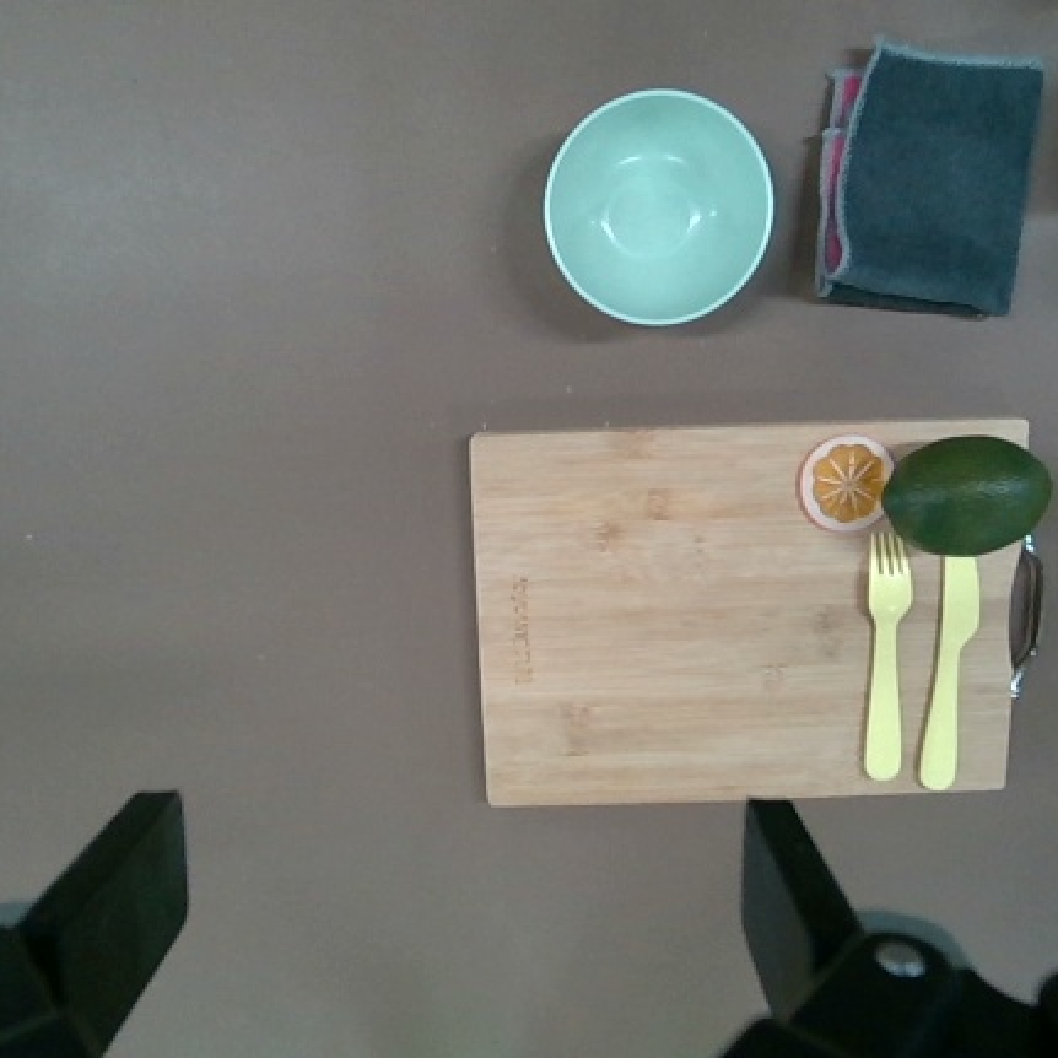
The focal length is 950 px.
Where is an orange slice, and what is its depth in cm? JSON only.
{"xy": [843, 472], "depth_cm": 55.7}
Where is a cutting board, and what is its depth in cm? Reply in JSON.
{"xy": [673, 629], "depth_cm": 58.2}
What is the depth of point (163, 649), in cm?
60.2
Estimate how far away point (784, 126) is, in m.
0.542
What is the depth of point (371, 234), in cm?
55.6
